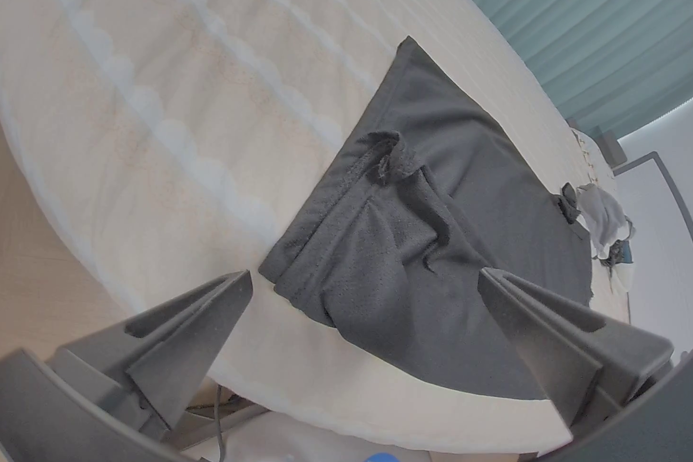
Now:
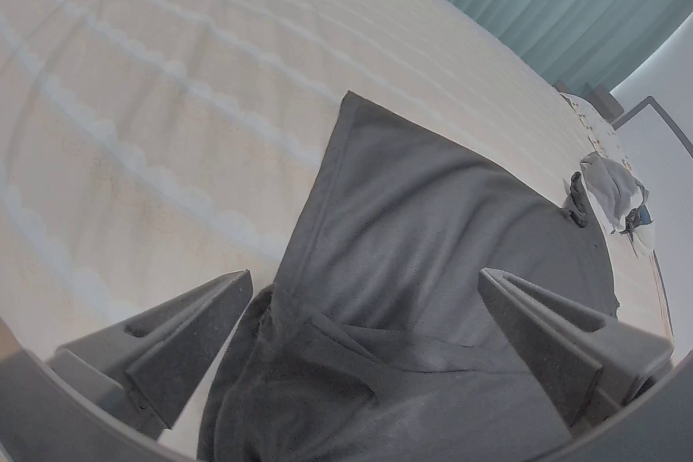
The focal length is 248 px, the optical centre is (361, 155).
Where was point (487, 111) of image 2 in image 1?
[504, 108]
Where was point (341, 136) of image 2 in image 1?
[388, 71]
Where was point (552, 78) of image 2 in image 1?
[566, 113]
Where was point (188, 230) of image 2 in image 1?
[255, 87]
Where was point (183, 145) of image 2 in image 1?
[262, 29]
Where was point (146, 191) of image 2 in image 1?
[224, 48]
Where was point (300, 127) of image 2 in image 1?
[356, 53]
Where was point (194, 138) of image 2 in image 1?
[271, 27]
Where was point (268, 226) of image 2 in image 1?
[323, 109]
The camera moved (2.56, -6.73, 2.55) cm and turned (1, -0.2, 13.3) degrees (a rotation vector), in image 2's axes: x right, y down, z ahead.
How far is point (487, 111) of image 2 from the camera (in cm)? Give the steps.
Match in image 1: (504, 108)
Lens distortion: too large to triangulate
Estimated depth ≈ 41.9 cm
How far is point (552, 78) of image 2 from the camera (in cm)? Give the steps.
Match in image 1: (566, 113)
Lens distortion: too large to triangulate
Estimated depth ≈ 142.8 cm
